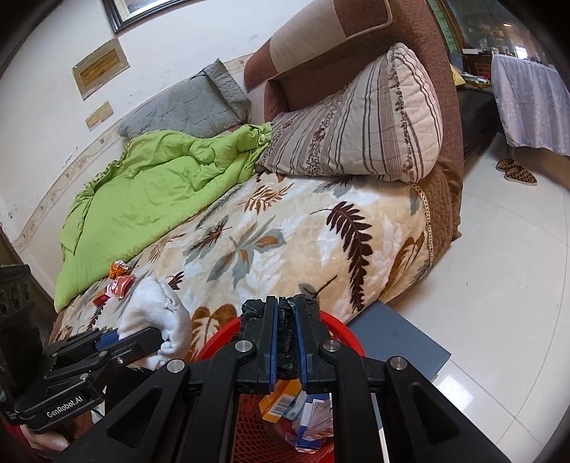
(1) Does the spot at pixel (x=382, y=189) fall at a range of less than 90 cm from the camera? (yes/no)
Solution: Yes
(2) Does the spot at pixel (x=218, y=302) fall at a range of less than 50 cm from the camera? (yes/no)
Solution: Yes
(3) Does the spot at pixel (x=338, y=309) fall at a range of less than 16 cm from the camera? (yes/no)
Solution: No
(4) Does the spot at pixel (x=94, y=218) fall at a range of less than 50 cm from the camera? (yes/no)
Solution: No
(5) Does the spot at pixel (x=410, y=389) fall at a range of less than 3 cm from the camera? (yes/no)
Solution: No
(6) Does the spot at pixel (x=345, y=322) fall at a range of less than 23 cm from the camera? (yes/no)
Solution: No
